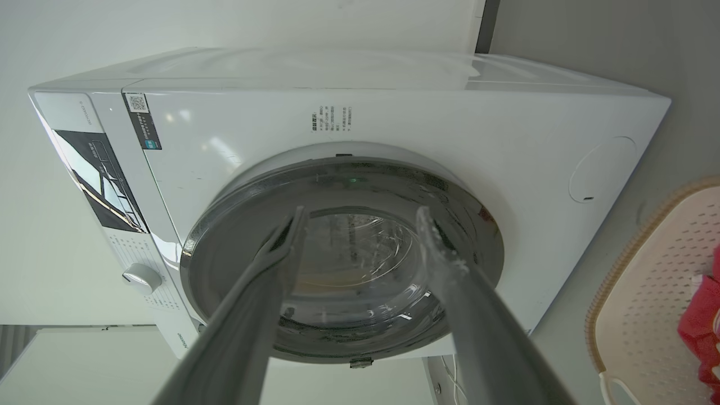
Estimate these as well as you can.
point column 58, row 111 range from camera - 33 cm
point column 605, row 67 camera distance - 46 cm
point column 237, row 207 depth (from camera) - 32 cm
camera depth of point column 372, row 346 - 56 cm
